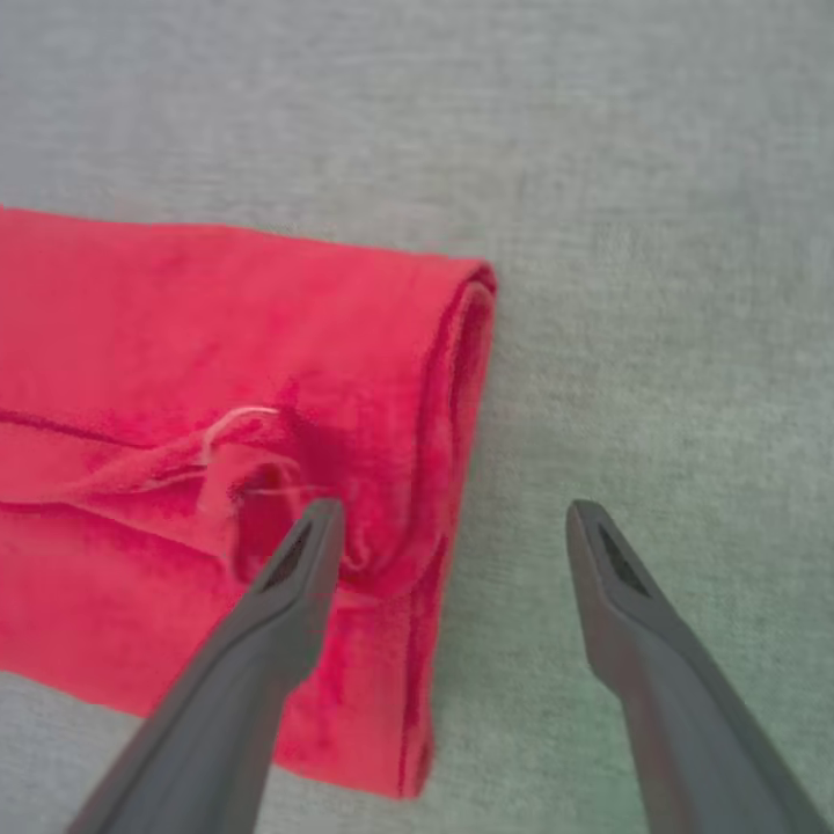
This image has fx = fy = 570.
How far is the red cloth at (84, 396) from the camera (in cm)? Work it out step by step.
Physical size ≈ 12.7 cm
Endpoints: (43, 682), (109, 224)
Size in the image = √((109 - 43)² + (682 - 224)²) = 463 px
Distance from the camera = focal length × physical size / size in the image = 570 × 12.7 / 463 = 15.6 cm
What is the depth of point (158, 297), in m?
0.15
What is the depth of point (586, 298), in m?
0.15
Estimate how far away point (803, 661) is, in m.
0.12
